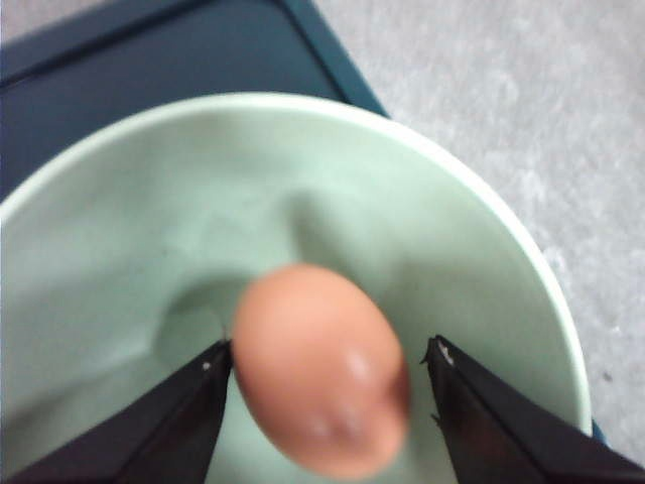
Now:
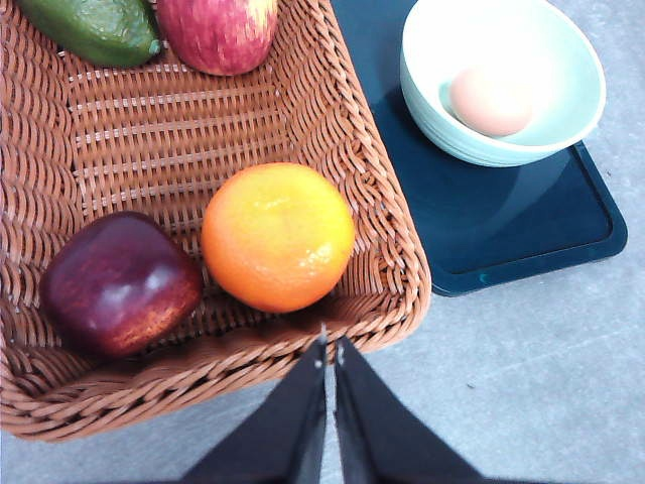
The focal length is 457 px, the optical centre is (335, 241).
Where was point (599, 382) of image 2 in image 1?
out of view
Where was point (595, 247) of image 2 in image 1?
out of view
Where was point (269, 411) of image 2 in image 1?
on the gripper
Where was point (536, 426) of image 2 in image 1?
out of view
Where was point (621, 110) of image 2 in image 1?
[606, 197]
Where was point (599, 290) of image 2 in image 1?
out of view
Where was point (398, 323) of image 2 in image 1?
out of view
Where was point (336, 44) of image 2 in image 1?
out of view
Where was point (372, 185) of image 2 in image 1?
out of view
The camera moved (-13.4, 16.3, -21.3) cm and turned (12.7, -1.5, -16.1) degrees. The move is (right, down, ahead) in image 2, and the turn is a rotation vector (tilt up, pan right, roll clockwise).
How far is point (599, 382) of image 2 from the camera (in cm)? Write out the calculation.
In image 1: out of view, so can't triangulate
Depth ≈ 29.2 cm
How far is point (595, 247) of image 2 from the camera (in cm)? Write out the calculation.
In image 1: out of view, so can't triangulate
Depth ≈ 32.2 cm
